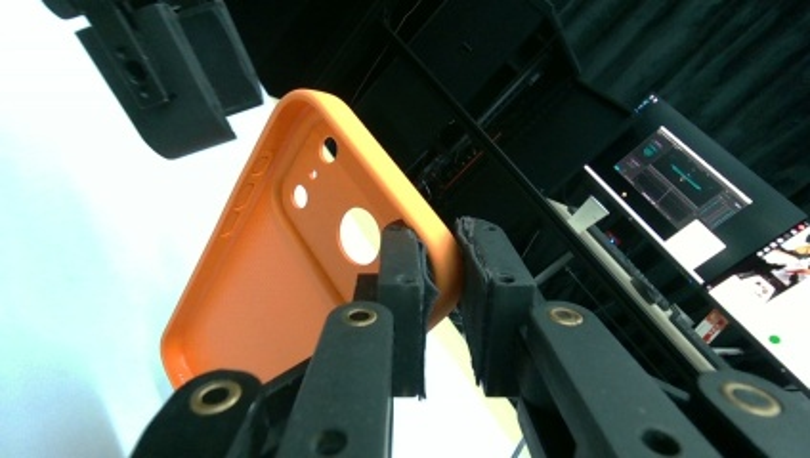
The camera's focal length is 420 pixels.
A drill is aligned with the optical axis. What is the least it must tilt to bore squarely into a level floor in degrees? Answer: 67°
